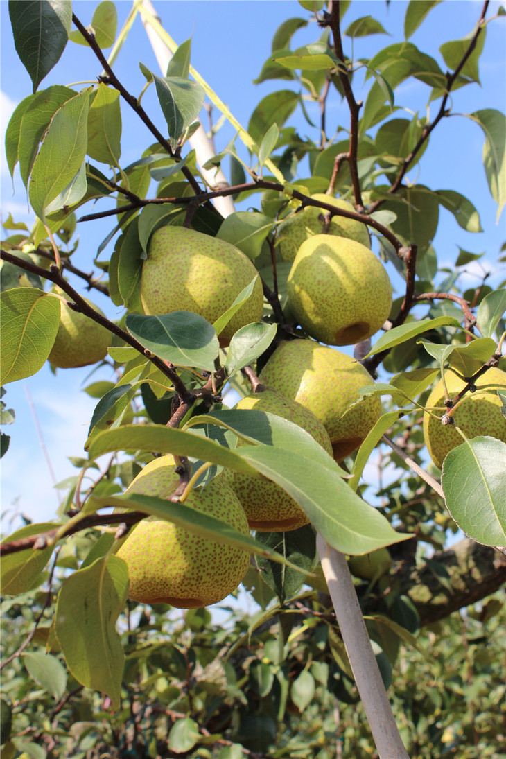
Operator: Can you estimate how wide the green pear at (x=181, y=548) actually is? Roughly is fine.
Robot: 7 cm
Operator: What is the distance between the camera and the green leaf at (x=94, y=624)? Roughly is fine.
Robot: 43 cm
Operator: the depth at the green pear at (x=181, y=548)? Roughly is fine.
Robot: 44 cm
